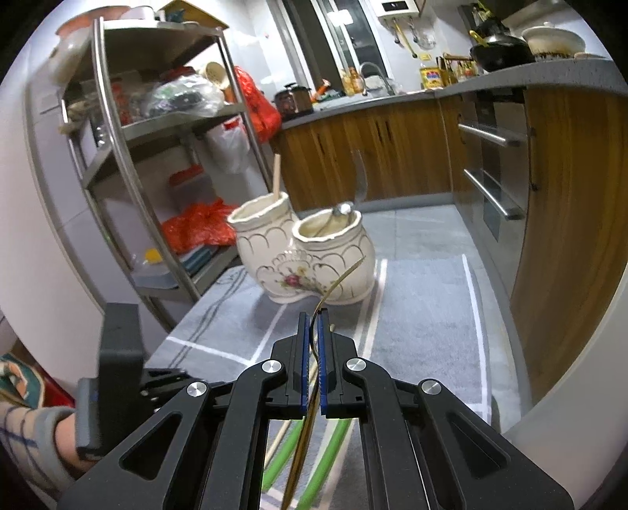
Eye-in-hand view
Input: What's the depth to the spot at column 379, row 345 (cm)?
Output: approx. 22.8cm
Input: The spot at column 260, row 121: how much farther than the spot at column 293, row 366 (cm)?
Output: approx. 120.0cm
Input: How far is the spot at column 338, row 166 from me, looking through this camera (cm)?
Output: approx. 157.3cm
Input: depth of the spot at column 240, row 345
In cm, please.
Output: approx. 28.3cm
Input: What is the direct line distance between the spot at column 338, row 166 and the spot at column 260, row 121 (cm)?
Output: approx. 61.2cm
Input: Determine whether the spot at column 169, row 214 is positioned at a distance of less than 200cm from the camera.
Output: yes
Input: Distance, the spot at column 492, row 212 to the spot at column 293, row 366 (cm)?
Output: approx. 94.0cm
